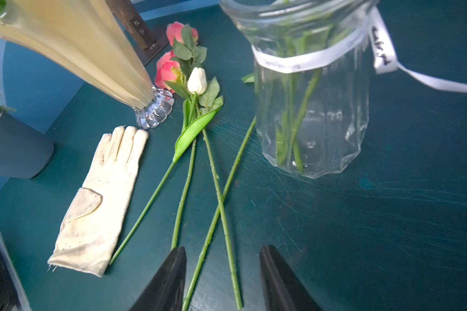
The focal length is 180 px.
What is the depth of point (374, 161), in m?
0.202
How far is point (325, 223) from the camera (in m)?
0.194
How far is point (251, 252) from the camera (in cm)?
20.9
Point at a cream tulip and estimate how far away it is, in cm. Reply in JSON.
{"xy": [197, 81], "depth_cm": 32.8}
